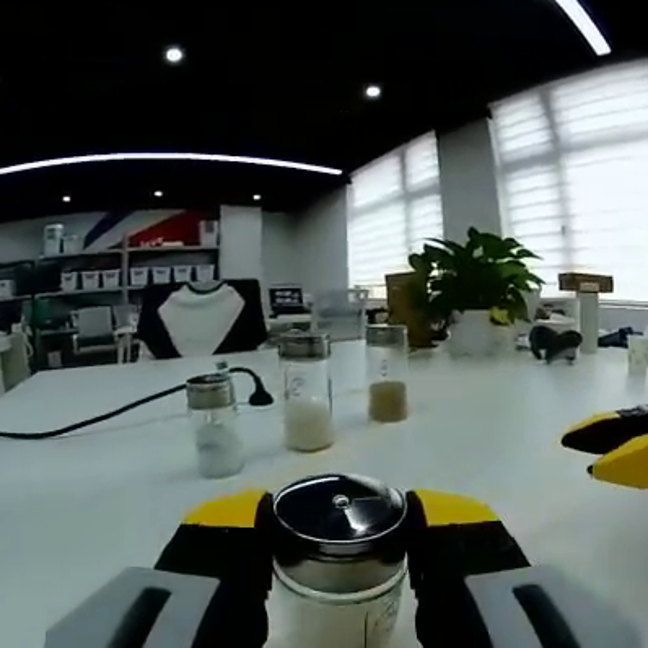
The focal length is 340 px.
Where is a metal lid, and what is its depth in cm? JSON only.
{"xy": [308, 345], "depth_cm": 33.4}
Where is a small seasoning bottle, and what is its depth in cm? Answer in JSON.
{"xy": [210, 393], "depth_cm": 27.7}
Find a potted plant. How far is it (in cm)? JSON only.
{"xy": [482, 275], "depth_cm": 84.6}
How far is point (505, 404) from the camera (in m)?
0.48
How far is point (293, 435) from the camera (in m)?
0.34
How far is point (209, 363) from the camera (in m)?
0.89
